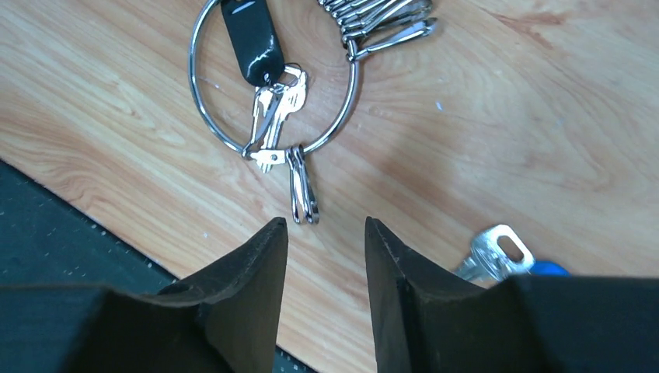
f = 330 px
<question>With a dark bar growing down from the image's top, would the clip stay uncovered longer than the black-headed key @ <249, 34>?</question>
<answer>yes</answer>
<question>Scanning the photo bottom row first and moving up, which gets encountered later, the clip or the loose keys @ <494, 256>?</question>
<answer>the clip</answer>
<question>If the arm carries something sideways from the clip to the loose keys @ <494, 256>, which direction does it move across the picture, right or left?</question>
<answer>right</answer>
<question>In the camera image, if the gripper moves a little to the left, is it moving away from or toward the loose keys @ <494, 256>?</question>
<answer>away from</answer>
